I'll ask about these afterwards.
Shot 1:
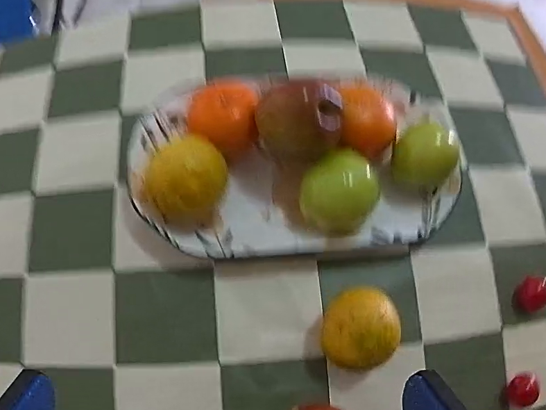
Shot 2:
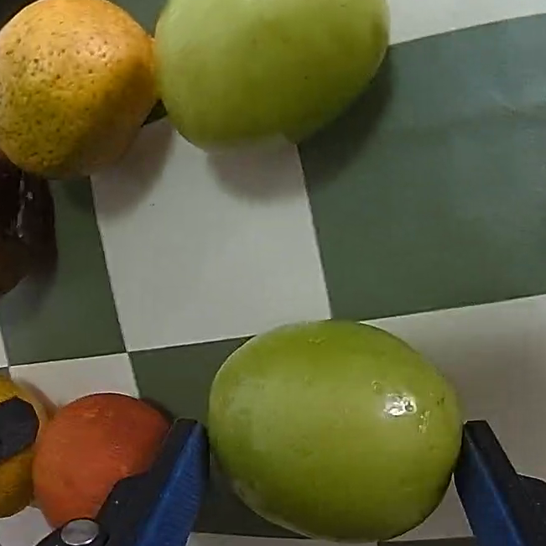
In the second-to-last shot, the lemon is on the right.
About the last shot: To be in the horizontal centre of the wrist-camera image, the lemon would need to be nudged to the right.
